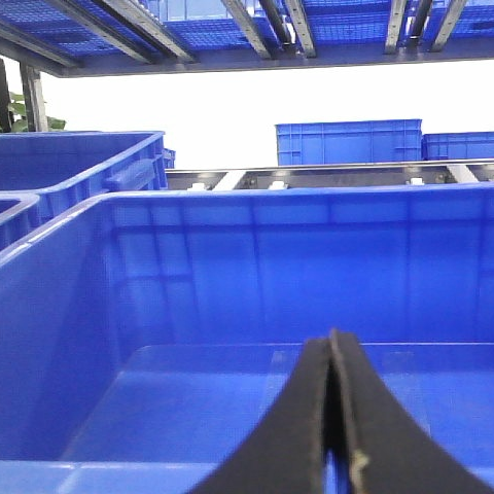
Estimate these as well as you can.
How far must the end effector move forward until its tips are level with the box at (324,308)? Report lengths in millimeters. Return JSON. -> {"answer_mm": 332}
